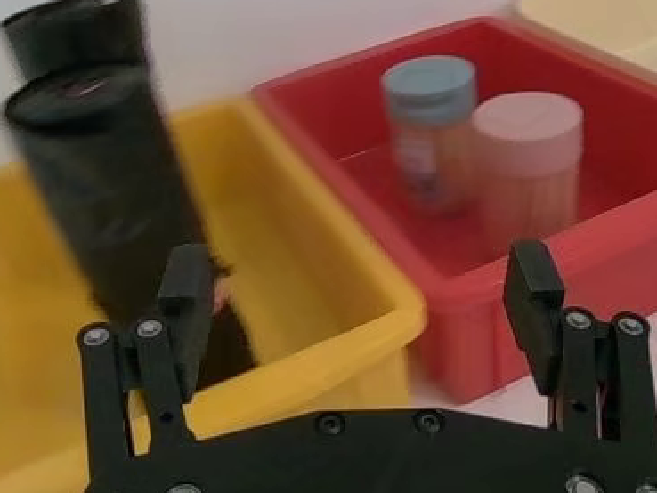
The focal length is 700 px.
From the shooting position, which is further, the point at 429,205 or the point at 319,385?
the point at 429,205

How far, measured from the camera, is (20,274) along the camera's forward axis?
43.3cm

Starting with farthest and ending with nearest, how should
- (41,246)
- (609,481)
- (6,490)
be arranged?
(41,246)
(6,490)
(609,481)

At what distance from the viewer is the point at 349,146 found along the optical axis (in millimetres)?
499

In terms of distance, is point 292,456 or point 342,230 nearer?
point 292,456

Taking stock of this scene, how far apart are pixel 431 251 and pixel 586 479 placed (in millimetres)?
306

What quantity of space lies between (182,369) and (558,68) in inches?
14.19

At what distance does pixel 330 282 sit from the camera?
36.5 centimetres

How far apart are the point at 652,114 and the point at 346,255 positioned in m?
0.195

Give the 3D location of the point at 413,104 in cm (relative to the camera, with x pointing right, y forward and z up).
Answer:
(4.9, 39.2, 8.1)

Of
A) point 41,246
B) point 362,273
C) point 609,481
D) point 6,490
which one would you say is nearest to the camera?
point 609,481

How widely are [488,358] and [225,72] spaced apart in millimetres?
251

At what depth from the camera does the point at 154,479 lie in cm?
11.8

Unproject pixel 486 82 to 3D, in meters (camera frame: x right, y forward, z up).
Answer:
(0.116, 0.501, 0.120)

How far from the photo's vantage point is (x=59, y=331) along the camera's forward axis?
407 millimetres

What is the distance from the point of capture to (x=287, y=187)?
0.384 meters

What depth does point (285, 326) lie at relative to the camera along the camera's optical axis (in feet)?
1.256

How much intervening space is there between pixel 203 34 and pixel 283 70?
6.2 cm

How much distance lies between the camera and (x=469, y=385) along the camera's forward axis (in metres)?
0.319

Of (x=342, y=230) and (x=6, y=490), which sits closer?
(x=6, y=490)

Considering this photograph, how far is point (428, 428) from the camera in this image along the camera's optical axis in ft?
0.407

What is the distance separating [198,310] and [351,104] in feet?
1.132

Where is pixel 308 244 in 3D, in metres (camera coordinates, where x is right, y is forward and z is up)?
(-0.010, 0.381, 0.001)
